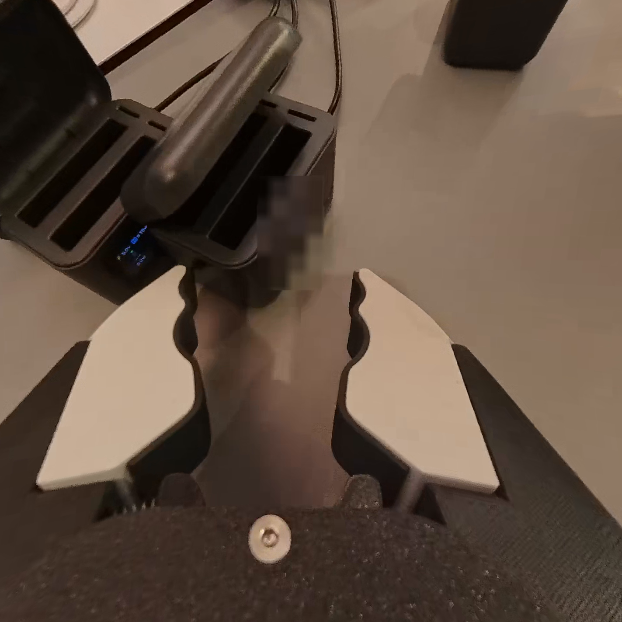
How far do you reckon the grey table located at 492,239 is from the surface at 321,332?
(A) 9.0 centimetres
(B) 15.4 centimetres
A
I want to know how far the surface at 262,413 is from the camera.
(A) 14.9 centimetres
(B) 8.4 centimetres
A
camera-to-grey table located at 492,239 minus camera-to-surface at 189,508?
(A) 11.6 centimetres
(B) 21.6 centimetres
A
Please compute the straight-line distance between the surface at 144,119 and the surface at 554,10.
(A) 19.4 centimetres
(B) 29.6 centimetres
A
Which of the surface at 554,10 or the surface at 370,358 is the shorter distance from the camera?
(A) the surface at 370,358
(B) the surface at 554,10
A
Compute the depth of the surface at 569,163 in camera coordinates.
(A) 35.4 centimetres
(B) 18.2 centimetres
B
